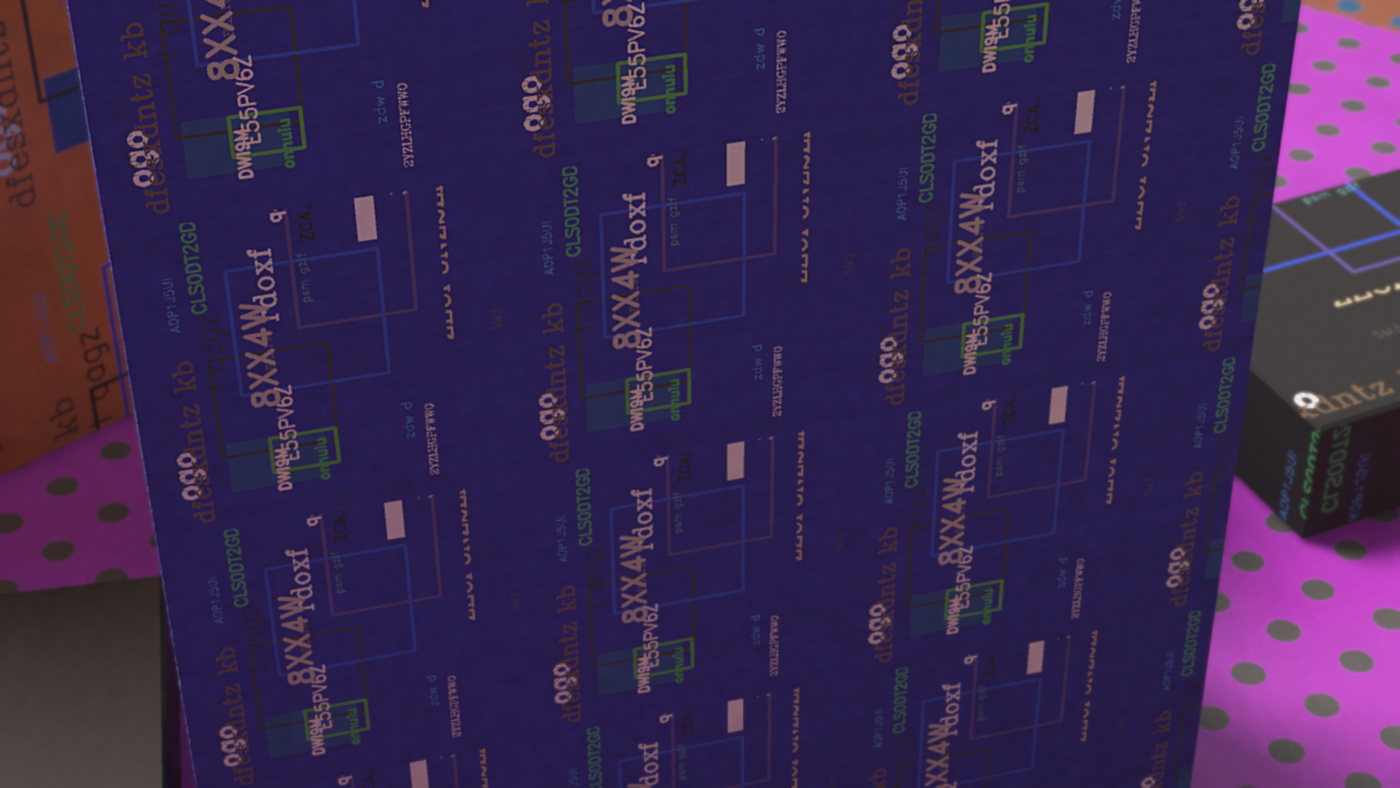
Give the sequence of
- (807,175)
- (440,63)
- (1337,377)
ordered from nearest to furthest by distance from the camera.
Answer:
(440,63)
(807,175)
(1337,377)

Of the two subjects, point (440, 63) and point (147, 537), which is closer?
point (440, 63)

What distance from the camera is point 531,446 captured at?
0.379 metres

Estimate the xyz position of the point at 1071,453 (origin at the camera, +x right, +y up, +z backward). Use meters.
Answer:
(0.058, -0.009, -0.408)

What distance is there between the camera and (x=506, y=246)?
35.8cm

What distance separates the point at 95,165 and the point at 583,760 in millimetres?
134

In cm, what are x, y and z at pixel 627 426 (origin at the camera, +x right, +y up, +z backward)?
(-1.1, -0.5, -38.2)

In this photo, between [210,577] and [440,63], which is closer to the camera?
[440,63]

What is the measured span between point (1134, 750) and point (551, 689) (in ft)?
0.355

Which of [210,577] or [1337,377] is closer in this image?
[210,577]

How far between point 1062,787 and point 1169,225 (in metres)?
0.113

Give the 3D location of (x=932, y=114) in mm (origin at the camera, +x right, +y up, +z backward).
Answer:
(32, 39, -365)

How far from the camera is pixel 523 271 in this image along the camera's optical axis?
1.186 ft

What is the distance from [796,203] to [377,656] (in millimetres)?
94

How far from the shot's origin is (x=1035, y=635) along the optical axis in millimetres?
429

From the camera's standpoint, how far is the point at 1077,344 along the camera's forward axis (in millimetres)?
396

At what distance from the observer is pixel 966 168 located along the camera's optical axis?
1.219 ft

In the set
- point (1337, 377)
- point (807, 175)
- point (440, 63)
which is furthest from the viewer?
point (1337, 377)

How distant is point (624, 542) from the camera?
394mm

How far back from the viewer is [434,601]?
1.282 feet

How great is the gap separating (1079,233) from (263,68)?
123 millimetres

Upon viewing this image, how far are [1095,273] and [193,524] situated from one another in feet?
0.447

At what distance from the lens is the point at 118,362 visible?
56.5 centimetres
